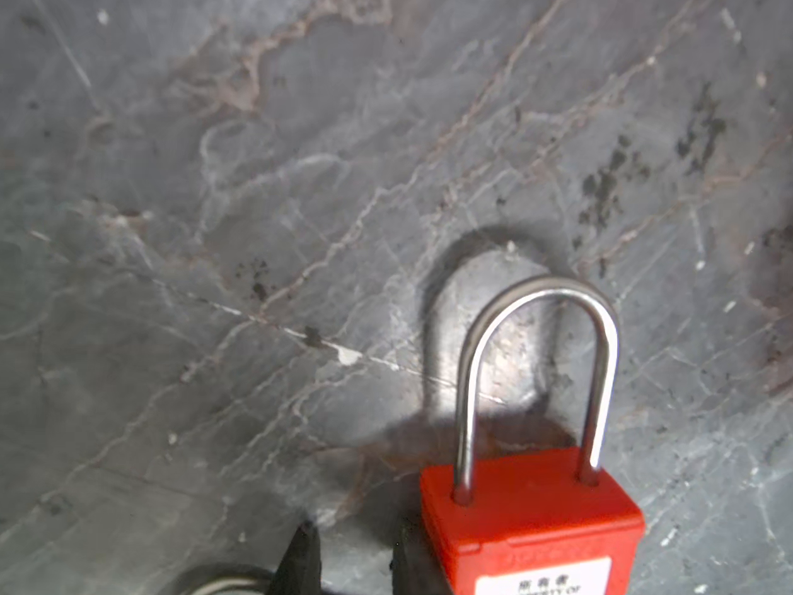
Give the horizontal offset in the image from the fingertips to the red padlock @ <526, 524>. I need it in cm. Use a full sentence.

With respect to the gripper tips, the lateral displacement of the red padlock @ <526, 524> is 3.2 centimetres to the right.

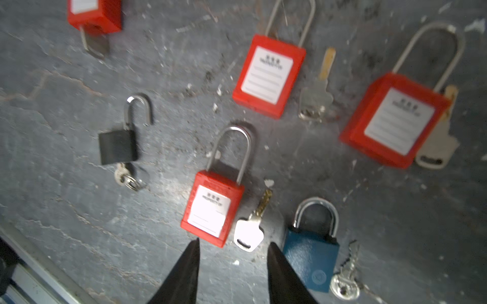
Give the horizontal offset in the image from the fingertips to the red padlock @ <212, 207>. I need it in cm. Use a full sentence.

With respect to the gripper tips, the lateral displacement of the red padlock @ <212, 207> is 1.4 centimetres to the left.

